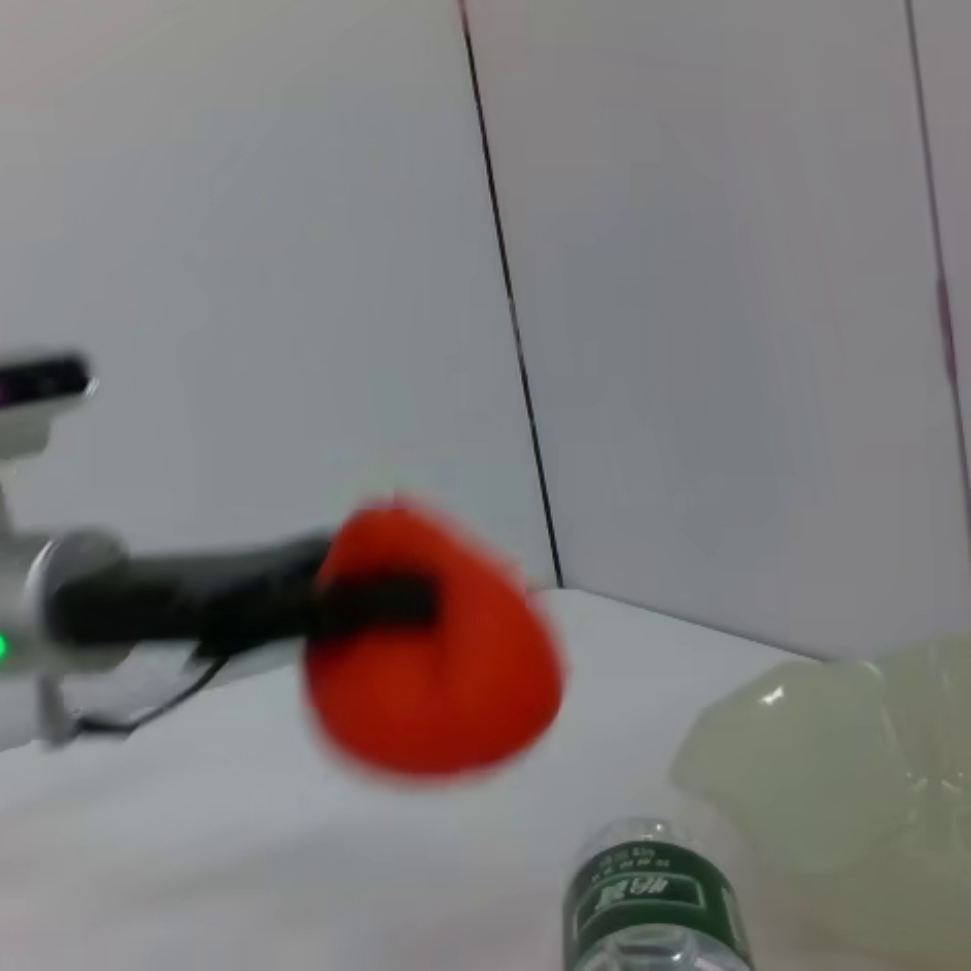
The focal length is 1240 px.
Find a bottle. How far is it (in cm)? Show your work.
Pixel: (650, 908)
Endpoints: (567, 894), (732, 894)
Apparent size = 732 − 567 = 165 px
Real size ≈ 5.2 cm
Depth = focal length × real size ÷ apparent size = 1240 × 5.2 ÷ 165 = 39.1 cm
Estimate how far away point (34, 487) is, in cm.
84.5
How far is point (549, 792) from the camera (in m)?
0.620
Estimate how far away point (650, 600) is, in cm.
88.9
